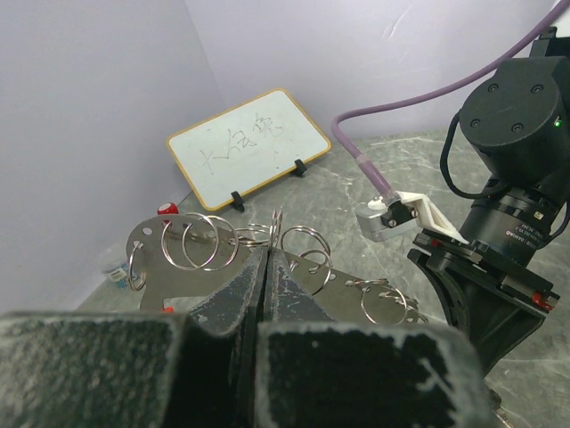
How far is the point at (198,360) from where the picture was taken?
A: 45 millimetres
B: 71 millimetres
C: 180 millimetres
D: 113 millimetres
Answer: A: 45 millimetres
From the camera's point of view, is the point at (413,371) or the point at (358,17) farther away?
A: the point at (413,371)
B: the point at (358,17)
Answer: B: the point at (358,17)
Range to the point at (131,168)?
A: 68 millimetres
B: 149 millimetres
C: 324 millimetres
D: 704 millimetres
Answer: D: 704 millimetres
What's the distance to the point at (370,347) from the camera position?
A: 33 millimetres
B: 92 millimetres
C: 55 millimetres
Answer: A: 33 millimetres
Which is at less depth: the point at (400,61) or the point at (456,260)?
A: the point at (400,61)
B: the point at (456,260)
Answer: B: the point at (456,260)
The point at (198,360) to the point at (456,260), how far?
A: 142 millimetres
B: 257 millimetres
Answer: B: 257 millimetres
